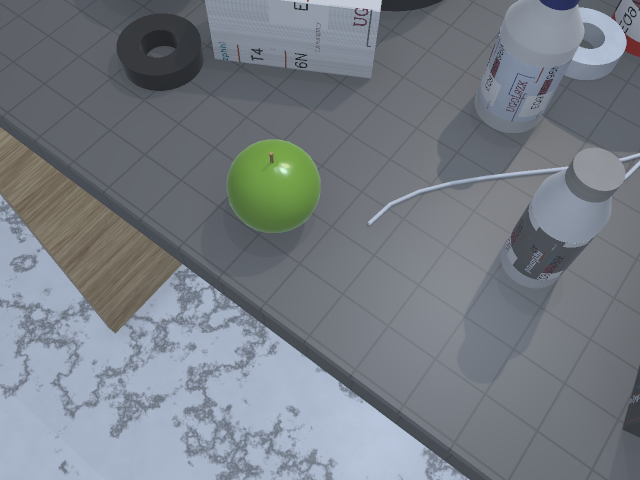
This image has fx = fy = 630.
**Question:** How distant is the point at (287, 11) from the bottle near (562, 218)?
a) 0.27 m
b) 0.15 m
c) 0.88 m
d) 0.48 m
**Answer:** a

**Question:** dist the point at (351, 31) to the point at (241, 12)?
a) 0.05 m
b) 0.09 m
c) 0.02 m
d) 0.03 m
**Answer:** b

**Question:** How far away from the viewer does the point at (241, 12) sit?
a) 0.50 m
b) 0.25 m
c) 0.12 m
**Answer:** a

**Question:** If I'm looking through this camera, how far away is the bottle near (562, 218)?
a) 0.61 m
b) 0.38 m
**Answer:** b

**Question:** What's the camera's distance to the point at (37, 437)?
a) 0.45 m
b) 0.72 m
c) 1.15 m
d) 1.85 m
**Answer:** c

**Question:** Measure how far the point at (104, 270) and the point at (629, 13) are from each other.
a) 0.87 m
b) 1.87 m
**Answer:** a

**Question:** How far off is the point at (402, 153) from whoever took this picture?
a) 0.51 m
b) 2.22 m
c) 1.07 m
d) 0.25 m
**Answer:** a

